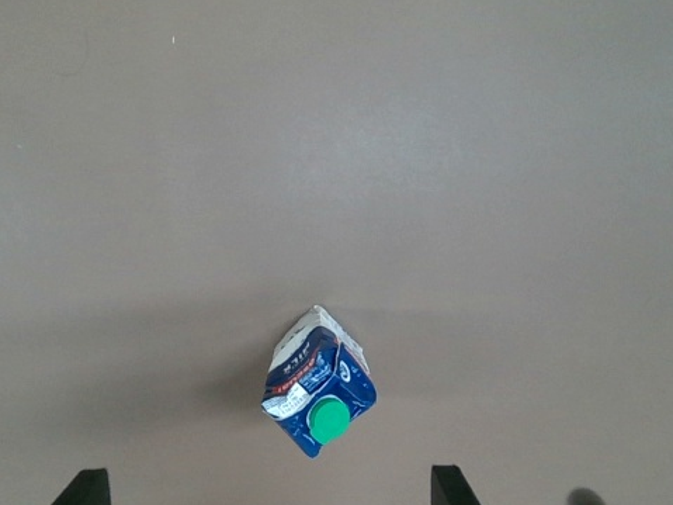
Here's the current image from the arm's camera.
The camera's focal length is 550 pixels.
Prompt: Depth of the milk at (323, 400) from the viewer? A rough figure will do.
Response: I'd say 42cm.

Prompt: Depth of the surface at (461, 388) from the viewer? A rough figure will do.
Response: I'd say 64cm.

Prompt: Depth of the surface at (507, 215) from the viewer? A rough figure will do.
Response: I'd say 62cm.

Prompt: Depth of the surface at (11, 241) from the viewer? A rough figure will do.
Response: I'd say 59cm.

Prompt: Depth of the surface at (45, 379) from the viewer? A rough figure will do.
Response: I'd say 60cm.

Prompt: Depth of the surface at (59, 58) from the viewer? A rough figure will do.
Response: I'd say 58cm.

